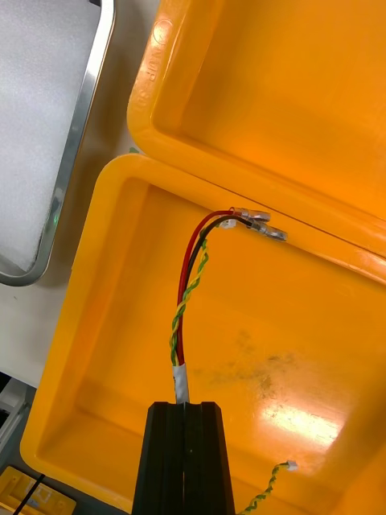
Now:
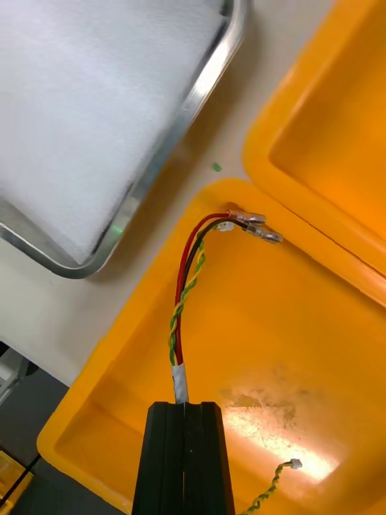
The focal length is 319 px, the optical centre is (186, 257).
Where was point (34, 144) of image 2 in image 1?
out of view
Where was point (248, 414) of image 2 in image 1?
[225, 390]
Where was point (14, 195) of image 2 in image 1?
out of view
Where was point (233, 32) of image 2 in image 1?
[107, 17]
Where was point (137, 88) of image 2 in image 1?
[40, 92]
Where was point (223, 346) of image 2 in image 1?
[183, 326]
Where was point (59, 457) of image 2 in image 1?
[44, 462]
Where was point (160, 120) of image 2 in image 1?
[67, 118]
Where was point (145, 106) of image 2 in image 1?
[52, 108]
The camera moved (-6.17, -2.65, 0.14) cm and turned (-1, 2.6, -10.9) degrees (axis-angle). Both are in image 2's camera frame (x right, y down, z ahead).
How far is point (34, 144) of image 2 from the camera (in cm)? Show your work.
In image 1: out of view, so can't triangulate
Depth by eye ≈ 26.7 cm
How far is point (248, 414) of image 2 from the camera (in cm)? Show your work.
In image 1: (225, 390)
Lens distortion: small
Without the rotation = (225, 390) rotated by (1, -2.6, 10.9) degrees = (185, 387)
Shift in x = 185 − 248 = -63 px
Pixels from centre = 185 − 186 = -1 px
Depth = (focal length × move right − pixels from centre × move ahead) ÷ shift = (319 × (-6.17) − (-1) × 0.14) ÷ (-63) = (-1968.23 − (-0.14)) ÷ (-63) = -1968.09 ÷ (-63) = 31.2 cm
